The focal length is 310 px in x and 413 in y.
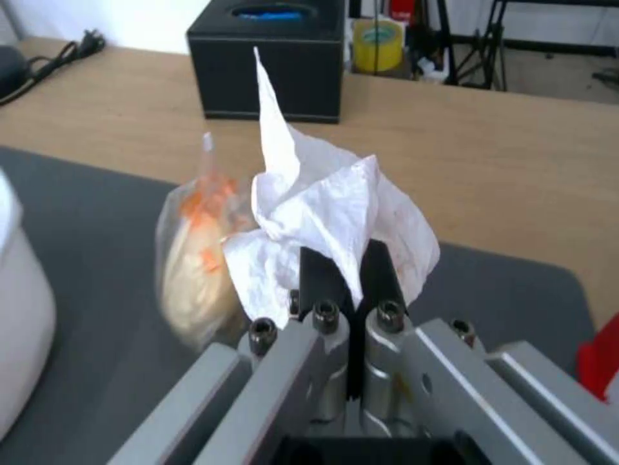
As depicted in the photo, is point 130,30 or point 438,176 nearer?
point 438,176

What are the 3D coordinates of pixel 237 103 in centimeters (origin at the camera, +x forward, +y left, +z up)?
(45.4, 10.5, 14.1)

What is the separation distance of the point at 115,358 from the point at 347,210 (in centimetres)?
25.3

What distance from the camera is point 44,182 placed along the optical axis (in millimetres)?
402

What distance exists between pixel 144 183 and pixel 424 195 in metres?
0.35

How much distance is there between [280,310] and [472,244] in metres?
0.27

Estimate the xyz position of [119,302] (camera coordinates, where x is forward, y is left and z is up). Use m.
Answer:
(0.302, 0.184, -0.050)

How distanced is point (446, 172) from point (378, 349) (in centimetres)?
35.0

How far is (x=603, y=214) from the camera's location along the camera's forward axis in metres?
0.35

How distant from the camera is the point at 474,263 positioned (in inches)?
12.25

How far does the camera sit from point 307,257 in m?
0.12

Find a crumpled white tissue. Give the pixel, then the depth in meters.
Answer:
(322,213), 0.121 meters

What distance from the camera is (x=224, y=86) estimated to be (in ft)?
1.46

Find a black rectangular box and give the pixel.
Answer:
[268,59]

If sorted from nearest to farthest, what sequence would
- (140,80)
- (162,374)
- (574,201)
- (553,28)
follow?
(162,374) < (574,201) < (140,80) < (553,28)

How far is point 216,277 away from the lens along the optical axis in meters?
0.24

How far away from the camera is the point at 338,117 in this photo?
0.45m

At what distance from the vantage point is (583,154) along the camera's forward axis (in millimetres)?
413

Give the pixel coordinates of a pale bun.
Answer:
(193,271)

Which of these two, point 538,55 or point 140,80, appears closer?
point 140,80
